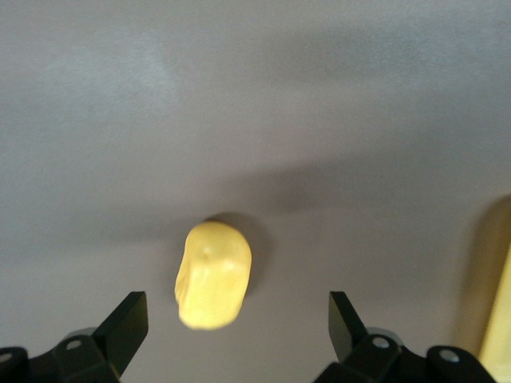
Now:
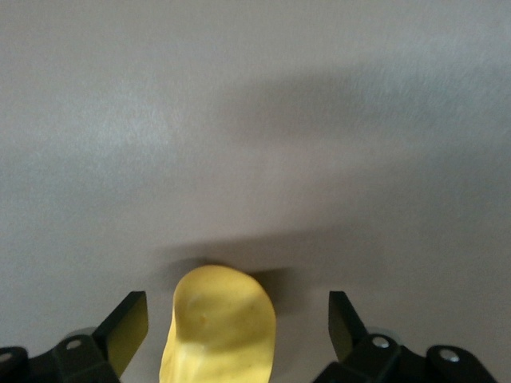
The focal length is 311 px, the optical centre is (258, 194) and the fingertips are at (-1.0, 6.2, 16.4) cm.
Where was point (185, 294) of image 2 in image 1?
[192, 249]
